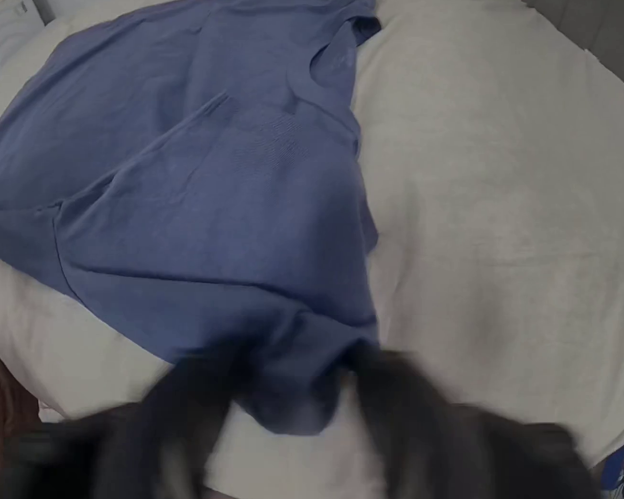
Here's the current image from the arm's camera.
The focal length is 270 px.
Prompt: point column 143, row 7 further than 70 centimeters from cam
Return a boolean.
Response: False

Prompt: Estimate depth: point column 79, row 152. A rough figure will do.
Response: From the lens, point column 79, row 152 is about 15 centimeters away.

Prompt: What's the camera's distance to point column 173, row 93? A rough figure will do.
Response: Point column 173, row 93 lies at roughly 17 centimeters from the camera.

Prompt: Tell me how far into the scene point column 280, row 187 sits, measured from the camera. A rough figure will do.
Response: The range from the camera to point column 280, row 187 is 13 centimeters.

